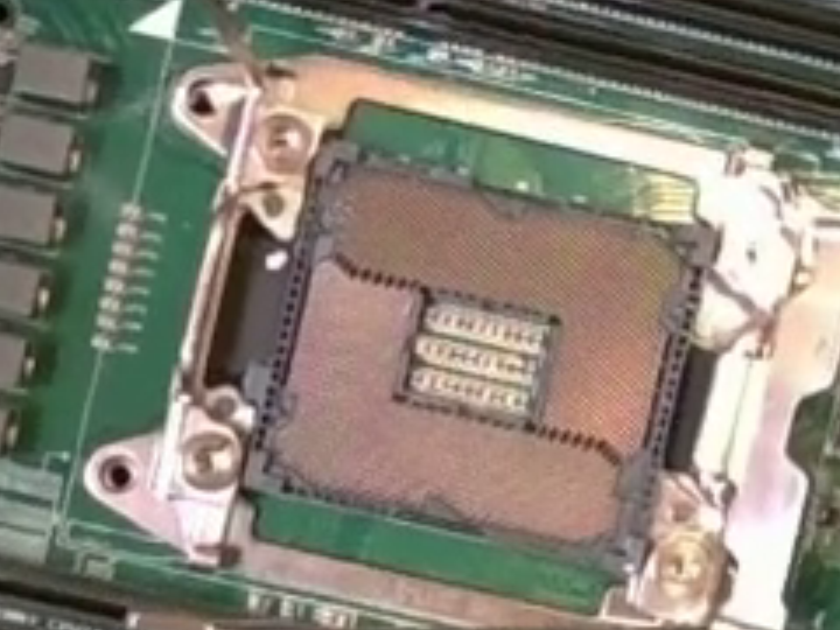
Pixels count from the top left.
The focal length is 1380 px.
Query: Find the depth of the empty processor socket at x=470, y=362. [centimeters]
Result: Estimated at 20.3 centimeters.
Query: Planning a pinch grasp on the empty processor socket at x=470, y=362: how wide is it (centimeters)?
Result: Approximately 5.8 centimeters.
